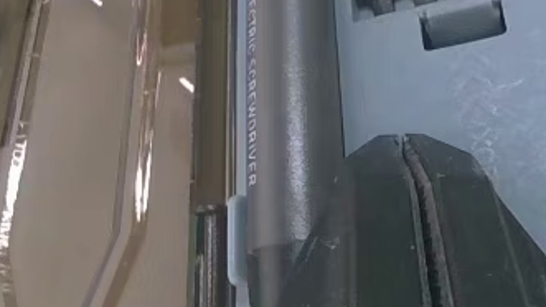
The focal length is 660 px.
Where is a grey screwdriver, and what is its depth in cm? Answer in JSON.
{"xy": [294, 136], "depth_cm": 10.4}
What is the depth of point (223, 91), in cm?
12.8
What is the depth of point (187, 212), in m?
0.132
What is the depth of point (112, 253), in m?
0.136
